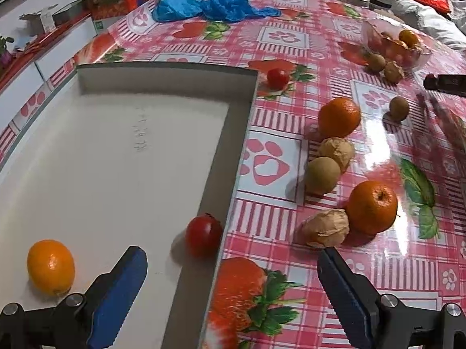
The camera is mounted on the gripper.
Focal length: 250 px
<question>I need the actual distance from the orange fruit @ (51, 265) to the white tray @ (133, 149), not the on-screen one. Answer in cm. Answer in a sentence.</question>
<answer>The distance from the orange fruit @ (51, 265) to the white tray @ (133, 149) is 11.7 cm.</answer>
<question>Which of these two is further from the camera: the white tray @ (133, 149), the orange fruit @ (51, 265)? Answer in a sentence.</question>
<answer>When the white tray @ (133, 149) and the orange fruit @ (51, 265) are compared by camera distance, the farther is the white tray.</answer>
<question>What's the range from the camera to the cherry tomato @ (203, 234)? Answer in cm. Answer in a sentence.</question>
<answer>From where the picture was taken, the cherry tomato @ (203, 234) is about 14.2 cm away.</answer>
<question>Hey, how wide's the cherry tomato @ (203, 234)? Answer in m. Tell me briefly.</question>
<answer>The cherry tomato @ (203, 234) has a width of 0.022 m.</answer>
